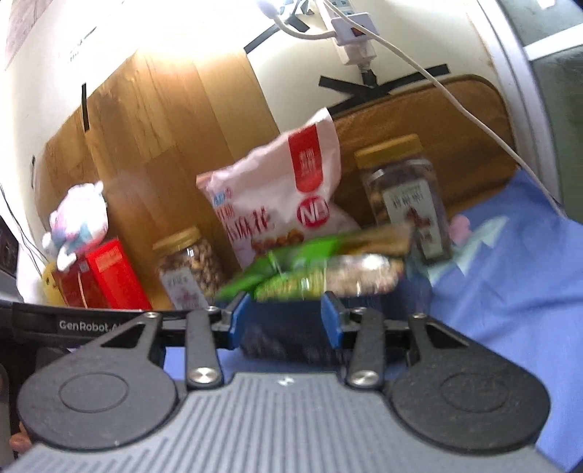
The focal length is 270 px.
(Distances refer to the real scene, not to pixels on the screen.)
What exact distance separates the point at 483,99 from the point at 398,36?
0.173 meters

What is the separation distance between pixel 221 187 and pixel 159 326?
13.36 inches

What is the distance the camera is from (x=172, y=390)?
4.7 centimetres

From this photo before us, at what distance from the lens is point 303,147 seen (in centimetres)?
35.7

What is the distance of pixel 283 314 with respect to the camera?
226 millimetres

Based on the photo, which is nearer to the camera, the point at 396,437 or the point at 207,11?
the point at 396,437

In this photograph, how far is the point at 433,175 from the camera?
0.928 feet

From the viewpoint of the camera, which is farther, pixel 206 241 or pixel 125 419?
pixel 206 241

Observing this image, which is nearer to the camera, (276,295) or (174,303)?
(276,295)

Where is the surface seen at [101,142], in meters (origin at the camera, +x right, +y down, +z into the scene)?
(-0.406, -0.203, 0.479)

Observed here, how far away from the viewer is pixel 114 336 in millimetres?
66

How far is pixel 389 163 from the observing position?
299 mm

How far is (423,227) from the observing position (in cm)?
29.8

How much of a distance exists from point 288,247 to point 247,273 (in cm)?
6.6

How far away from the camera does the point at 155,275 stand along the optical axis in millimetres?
543

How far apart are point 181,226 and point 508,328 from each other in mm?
519

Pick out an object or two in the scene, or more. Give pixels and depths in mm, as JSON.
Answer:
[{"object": "plush toy", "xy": [78, 215], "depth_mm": 418}]

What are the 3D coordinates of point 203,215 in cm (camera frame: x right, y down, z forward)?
(-14.7, -3.2, 48.0)
